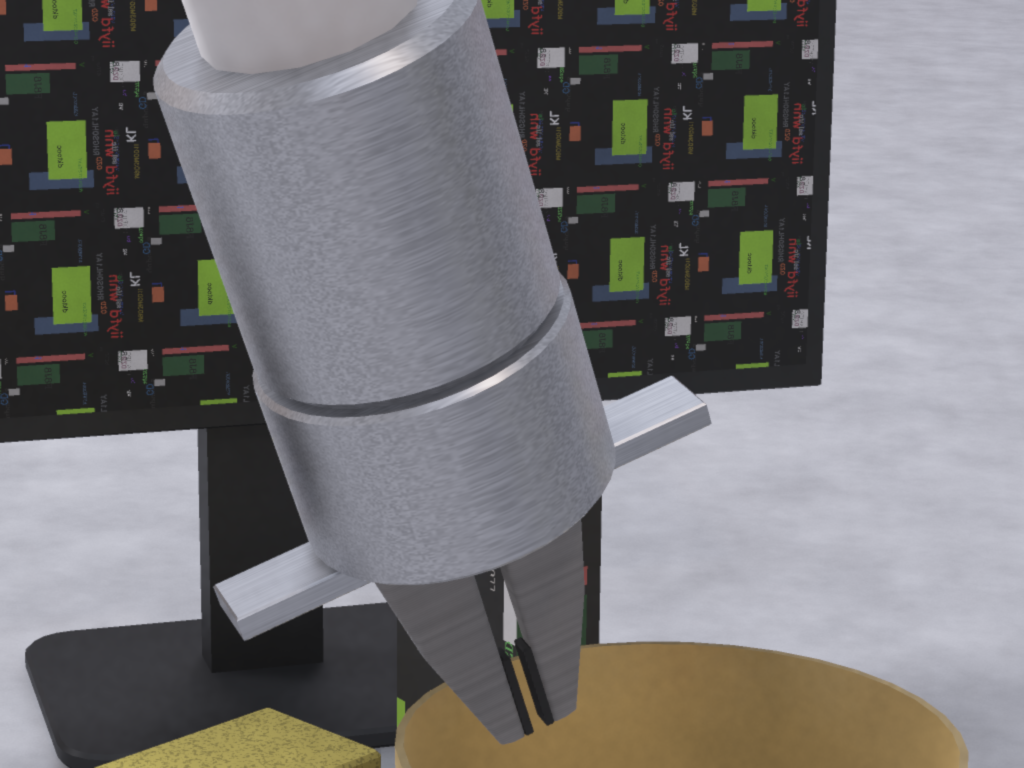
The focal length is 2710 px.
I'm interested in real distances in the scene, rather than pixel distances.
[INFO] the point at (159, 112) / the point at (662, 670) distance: 36 cm
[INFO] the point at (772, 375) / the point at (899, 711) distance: 36 cm
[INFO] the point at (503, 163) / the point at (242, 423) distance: 75 cm
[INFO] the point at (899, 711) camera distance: 100 cm
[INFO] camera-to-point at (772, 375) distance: 134 cm
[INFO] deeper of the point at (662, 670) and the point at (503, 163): the point at (662, 670)
